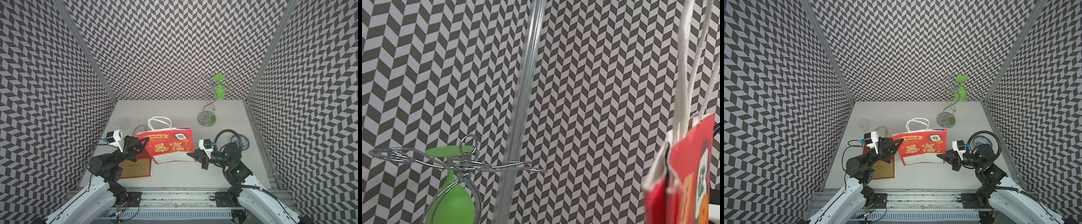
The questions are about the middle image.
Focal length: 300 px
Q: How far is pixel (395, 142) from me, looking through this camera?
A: About 738 mm.
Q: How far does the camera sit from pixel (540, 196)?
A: About 955 mm.
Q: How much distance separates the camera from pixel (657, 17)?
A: About 777 mm.
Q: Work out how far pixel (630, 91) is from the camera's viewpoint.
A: About 815 mm.
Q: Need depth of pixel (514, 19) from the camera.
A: About 938 mm.
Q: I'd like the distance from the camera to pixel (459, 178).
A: About 564 mm.
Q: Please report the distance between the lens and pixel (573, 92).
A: About 915 mm.
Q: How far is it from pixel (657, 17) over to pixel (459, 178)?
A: About 603 mm.
